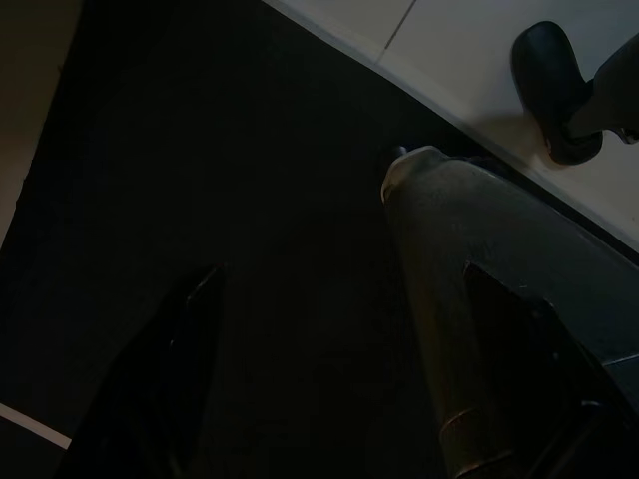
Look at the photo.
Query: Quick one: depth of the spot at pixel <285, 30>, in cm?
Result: Depth: 52.8 cm.
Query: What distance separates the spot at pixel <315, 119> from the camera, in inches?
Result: Somewhere near 21.7 in.
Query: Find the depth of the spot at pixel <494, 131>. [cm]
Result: Estimated at 55.5 cm.
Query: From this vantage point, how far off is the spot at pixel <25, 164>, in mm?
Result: It's 576 mm away.
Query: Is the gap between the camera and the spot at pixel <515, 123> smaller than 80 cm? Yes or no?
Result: Yes
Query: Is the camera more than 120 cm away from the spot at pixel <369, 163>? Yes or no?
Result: No
